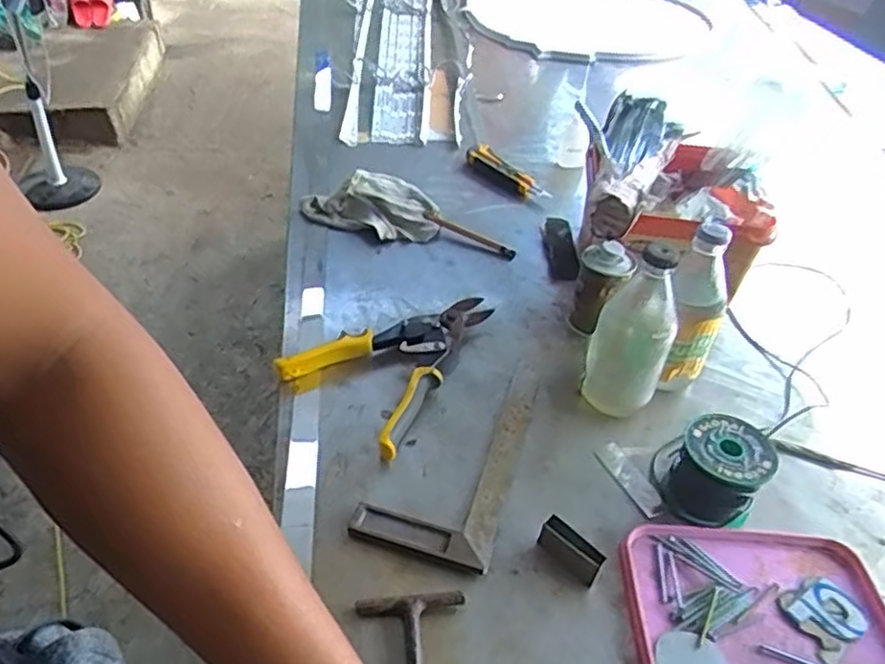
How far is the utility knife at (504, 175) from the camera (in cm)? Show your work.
Edges: (471, 147), (543, 198)
True size parallel to the image plane ≈ 12.8 cm
Apparent size = √((543 − 471)² + (198 − 147)²) = 88 px
Focal length ≈ 680 px
Depth = focal length × true size ÷ apparent size = 680 × 12.8 ÷ 88 = 98.9 cm
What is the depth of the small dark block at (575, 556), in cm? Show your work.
Edges: (541, 525), (598, 574)
True size parallel to the image plane ≈ 5.8 cm
Apparent size = √((598 − 541)² + (574 − 525)²) = 75 px
Depth = focal length × true size ÷ apparent size = 680 × 5.8 ÷ 75 = 52.6 cm
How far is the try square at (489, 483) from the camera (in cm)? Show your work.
Edges: (527, 364), (464, 570)
True size parallel to the image plane ≈ 19.5 cm
Apparent size = √((527 − 464)² + (570 − 364)²) = 215 px
Depth = focal length × true size ÷ apparent size = 680 × 19.5 ÷ 215 = 61.7 cm
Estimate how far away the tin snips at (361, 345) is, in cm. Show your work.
Edges: (495, 309), (380, 454)
True size parallel to the image plane ≈ 19.0 cm
Apparent size = √((495 − 380)² + (454 − 309)²) = 185 px
Depth = focal length × true size ÷ apparent size = 680 × 19.0 ÷ 185 = 69.8 cm
